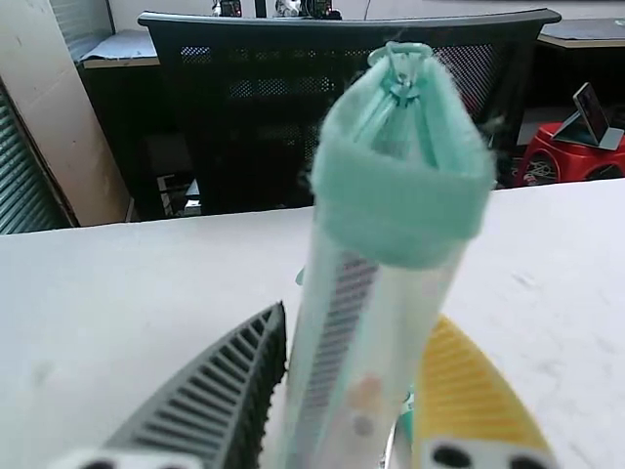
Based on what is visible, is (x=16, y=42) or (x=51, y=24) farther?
(x=51, y=24)

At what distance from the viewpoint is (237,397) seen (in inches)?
3.75

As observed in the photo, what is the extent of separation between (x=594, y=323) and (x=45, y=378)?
394mm

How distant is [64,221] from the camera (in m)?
0.919

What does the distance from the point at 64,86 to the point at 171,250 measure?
0.815 m

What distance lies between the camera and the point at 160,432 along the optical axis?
0.275 feet

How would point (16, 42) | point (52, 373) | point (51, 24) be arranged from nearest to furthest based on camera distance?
point (52, 373), point (16, 42), point (51, 24)

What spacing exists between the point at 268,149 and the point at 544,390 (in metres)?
0.414

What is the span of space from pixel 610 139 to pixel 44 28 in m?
1.816

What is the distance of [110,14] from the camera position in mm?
1480

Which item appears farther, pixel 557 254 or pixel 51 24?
pixel 51 24

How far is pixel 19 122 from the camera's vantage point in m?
0.816

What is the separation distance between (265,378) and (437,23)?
0.456 m

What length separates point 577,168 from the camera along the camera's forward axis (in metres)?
1.655

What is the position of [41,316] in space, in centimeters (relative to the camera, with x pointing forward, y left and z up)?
(34.6, 21.3, -6.3)

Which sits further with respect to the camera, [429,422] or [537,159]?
[537,159]

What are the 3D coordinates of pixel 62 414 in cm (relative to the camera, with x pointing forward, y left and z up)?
(27.1, 15.4, -11.0)

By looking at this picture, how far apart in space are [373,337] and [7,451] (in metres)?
0.267

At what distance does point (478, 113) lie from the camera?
59.4 centimetres

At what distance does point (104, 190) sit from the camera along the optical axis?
110.9 centimetres

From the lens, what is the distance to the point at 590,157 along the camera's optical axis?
162.0 centimetres

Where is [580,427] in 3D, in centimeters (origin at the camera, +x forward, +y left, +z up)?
(26.0, -15.8, -11.3)

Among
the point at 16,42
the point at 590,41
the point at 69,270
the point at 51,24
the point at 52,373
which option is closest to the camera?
the point at 52,373
